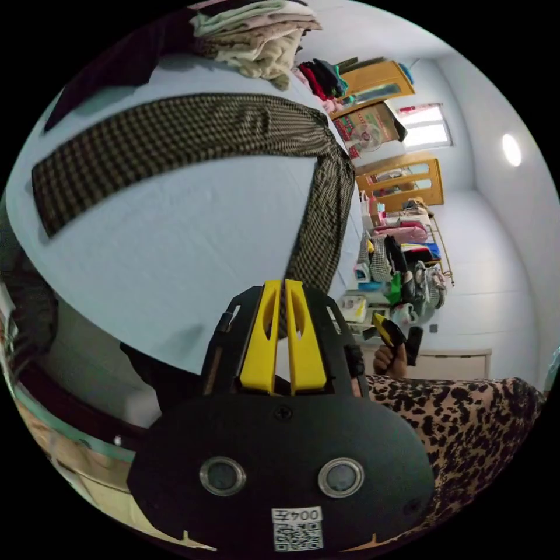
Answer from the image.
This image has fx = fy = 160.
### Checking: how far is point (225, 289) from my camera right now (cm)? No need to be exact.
About 23 cm from the camera.

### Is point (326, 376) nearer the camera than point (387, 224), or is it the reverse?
Pretty sure it's point (326, 376).

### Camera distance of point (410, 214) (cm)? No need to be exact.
Depth: 197 cm.

